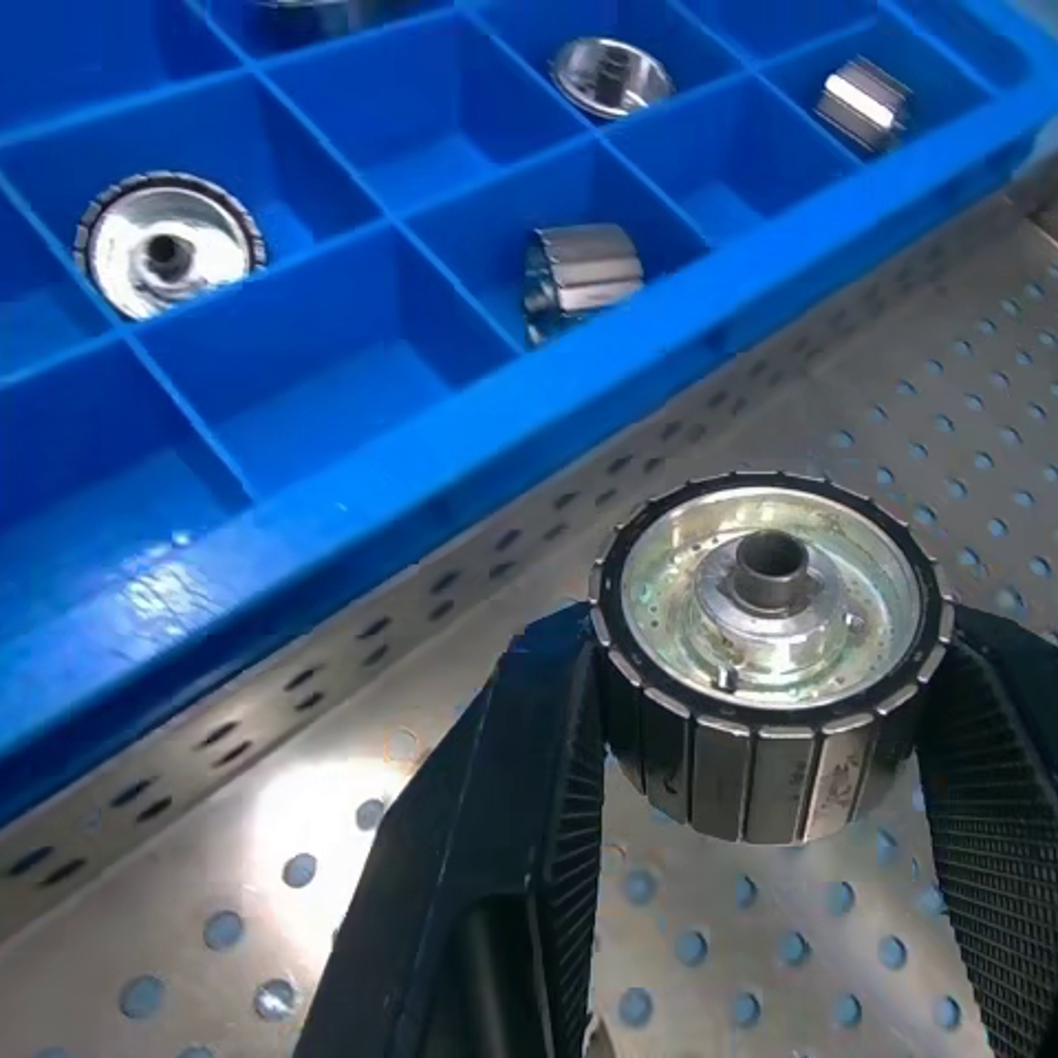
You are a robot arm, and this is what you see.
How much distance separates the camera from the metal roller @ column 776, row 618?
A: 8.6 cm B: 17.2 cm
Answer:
A
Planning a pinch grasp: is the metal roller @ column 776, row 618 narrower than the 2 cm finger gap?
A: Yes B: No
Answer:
B
